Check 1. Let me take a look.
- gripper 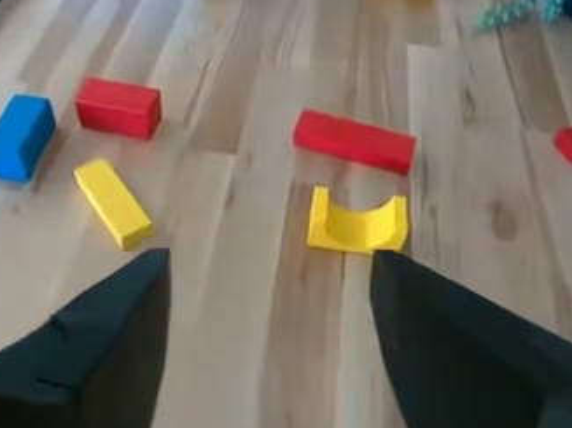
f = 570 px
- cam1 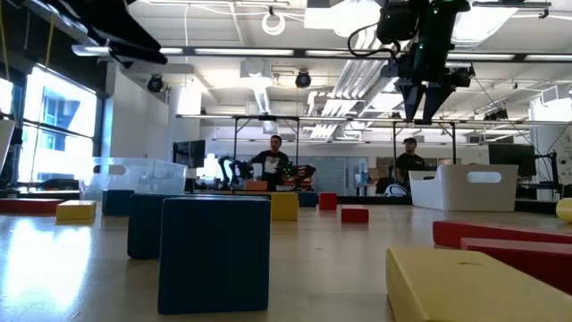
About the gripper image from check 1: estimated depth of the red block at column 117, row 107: 41.9 centimetres
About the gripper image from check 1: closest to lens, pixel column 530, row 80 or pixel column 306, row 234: Pixel column 306, row 234
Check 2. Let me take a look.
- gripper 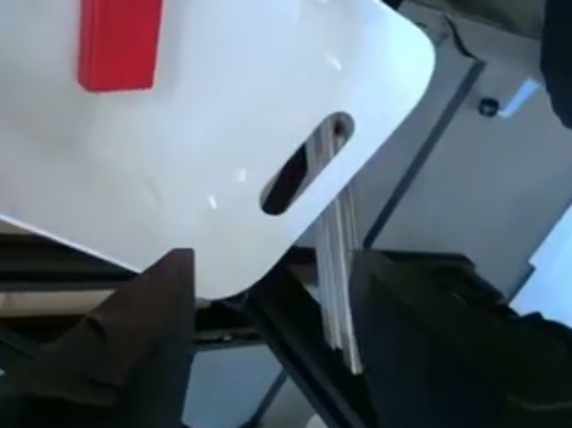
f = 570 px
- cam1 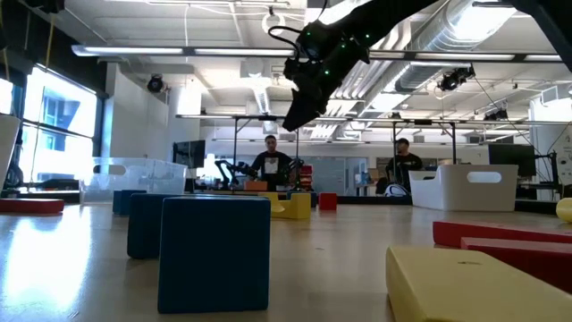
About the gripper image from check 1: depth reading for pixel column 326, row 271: 38.3 centimetres
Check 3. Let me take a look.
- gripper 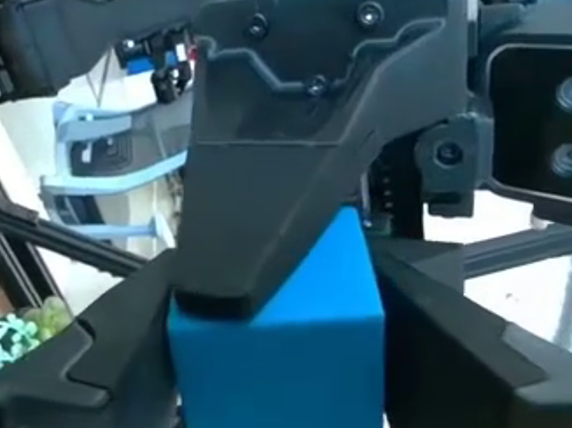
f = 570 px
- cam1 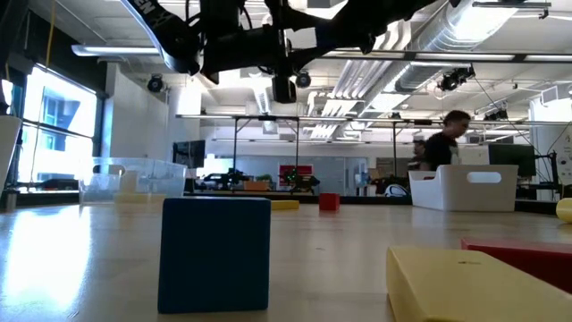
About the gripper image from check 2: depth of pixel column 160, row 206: 27.0 centimetres
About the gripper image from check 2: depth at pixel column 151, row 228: 25.3 centimetres
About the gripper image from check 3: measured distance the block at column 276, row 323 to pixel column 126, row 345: 2.3 centimetres
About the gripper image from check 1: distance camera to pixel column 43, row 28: 51.7 centimetres
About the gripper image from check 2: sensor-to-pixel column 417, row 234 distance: 174.5 centimetres
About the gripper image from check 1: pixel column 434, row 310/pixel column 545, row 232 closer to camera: Pixel column 434, row 310
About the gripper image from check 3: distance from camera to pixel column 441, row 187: 15.5 centimetres
